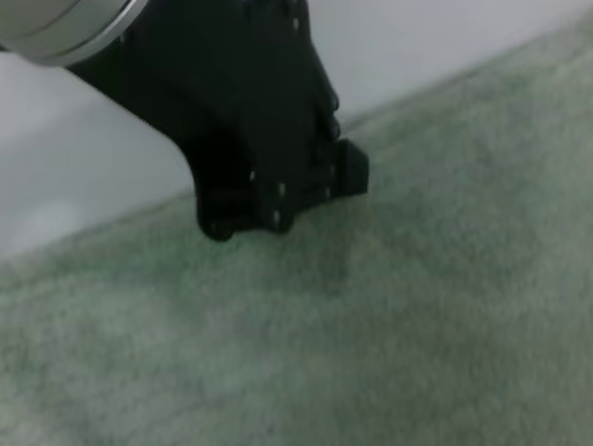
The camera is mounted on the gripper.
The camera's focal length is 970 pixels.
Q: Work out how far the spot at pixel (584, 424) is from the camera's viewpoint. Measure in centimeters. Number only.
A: 32.1
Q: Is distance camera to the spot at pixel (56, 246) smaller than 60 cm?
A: Yes
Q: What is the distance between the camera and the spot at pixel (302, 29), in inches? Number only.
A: 11.9
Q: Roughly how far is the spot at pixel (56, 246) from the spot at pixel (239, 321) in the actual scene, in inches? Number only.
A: 3.0
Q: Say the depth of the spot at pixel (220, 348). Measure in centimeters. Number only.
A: 33.5
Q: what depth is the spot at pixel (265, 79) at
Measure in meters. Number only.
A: 0.284
